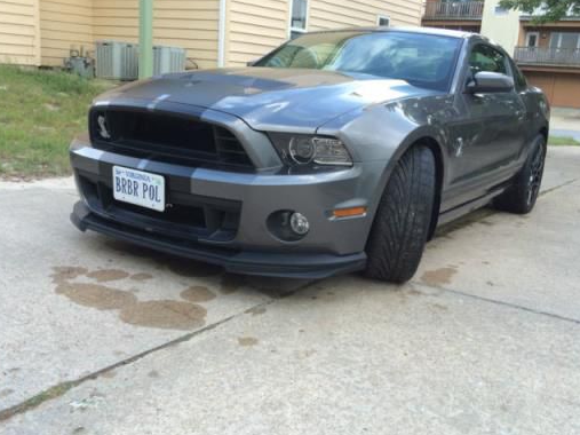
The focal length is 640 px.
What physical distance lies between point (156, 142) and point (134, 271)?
2.25 feet

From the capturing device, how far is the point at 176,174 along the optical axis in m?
2.95

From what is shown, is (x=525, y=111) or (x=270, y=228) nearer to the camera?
(x=270, y=228)

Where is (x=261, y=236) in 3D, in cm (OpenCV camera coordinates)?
(-13, 9, 288)

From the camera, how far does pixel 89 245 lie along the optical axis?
370 centimetres

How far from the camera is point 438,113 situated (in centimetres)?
357

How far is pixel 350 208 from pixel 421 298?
727 mm

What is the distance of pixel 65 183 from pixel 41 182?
189mm

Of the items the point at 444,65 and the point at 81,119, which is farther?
the point at 81,119

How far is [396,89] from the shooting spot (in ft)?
11.5

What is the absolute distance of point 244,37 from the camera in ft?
36.8

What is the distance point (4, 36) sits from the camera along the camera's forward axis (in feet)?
31.9

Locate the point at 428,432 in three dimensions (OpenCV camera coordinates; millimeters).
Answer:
(454, 703, 2079)

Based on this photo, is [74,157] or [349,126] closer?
[349,126]

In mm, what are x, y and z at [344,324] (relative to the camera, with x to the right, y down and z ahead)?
(250, 487, 2896)

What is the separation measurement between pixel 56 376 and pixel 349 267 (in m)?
1.38

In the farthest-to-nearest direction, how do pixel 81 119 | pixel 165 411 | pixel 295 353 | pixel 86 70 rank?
1. pixel 86 70
2. pixel 81 119
3. pixel 295 353
4. pixel 165 411

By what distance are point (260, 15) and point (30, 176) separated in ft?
23.2

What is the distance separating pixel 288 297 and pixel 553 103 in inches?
1594

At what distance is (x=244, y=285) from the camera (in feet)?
10.8

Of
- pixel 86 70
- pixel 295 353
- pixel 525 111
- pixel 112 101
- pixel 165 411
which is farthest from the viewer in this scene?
pixel 86 70

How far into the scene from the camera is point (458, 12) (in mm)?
42952

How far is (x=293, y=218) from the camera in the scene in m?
2.90
